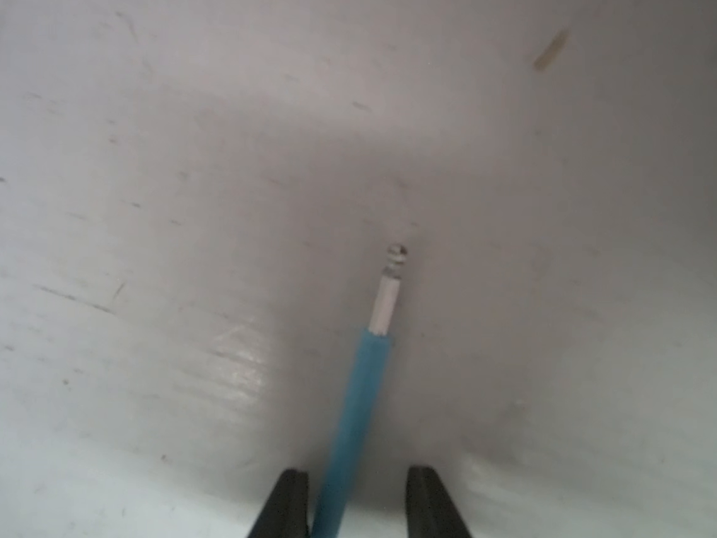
Operator: Tell me how far into the scene the spot at pixel (393, 192) sits, measured from the camera. [cm] Tell me briefly.
Robot: Around 7.8cm.
Operator: How far off is the spot at pixel (363, 332) from whoever took this picture? [cm] Tell me briefly.
Robot: 8.5cm or so.
Operator: Tell me how far into the scene the spot at pixel (525, 528) sits, measured from the camera. [cm] Tell me briefly.
Robot: It's 9.5cm away.
